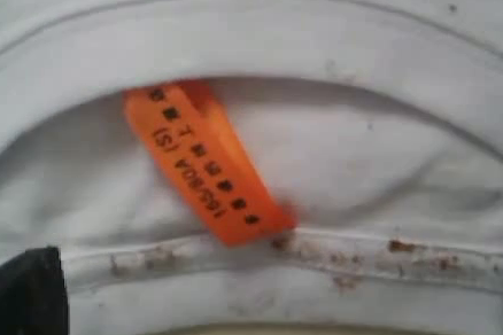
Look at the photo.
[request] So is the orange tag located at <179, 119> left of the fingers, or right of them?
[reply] left
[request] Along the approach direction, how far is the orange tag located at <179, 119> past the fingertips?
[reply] ~1.3 cm
